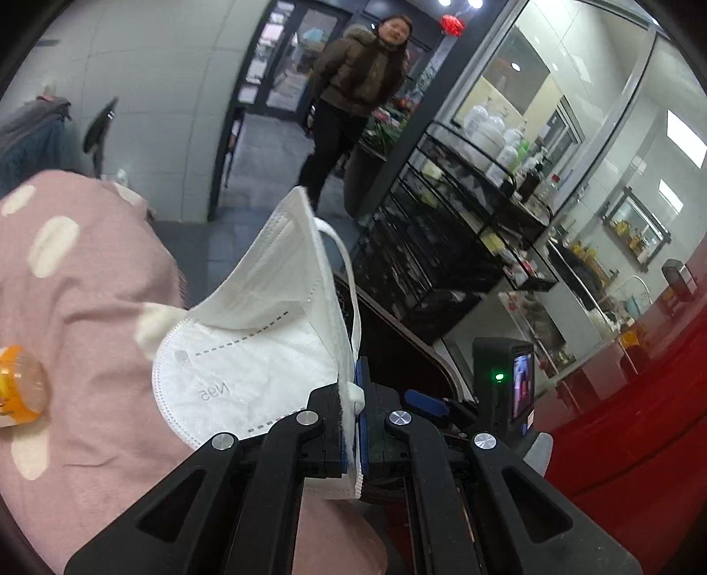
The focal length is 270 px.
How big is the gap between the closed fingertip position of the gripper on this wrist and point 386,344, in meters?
0.259

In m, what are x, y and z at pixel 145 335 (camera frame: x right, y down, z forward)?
(-0.145, 0.026, 0.144)

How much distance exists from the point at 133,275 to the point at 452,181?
88.8 cm

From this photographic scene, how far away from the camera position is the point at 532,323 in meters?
0.980

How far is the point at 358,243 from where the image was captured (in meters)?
1.294

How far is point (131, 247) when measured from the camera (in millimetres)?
193

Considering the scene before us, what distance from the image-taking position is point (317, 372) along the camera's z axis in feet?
0.464

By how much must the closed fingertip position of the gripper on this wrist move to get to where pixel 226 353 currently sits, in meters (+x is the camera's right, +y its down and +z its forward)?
(-0.075, -0.002, 0.014)

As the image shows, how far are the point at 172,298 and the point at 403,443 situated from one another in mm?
250

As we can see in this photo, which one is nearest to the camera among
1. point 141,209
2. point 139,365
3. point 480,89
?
point 139,365

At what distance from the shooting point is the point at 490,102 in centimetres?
74.8

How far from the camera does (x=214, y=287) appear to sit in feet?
3.408

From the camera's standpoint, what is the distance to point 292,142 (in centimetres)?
294.7

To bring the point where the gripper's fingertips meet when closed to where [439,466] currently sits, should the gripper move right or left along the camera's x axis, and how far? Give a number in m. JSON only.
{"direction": "right", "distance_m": 0.021}

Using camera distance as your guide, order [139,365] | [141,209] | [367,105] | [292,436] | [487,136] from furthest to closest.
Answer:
[367,105]
[487,136]
[141,209]
[139,365]
[292,436]

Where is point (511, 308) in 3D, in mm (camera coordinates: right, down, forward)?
(698, 52, 1071)

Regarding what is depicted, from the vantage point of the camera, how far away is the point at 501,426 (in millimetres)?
144

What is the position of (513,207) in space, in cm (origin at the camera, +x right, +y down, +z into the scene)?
(45.9, -26.1, 66.2)

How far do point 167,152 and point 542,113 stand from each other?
7.619 ft

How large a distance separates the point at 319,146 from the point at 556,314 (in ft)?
4.907

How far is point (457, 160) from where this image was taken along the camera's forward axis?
78.0cm

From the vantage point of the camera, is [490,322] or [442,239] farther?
[490,322]

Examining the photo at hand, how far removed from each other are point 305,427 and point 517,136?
3.219ft

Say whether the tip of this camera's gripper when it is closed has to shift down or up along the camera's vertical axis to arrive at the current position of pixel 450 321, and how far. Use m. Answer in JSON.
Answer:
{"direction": "down", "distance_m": 0.070}

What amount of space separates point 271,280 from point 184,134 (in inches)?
47.15

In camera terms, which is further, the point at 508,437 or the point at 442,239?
the point at 442,239
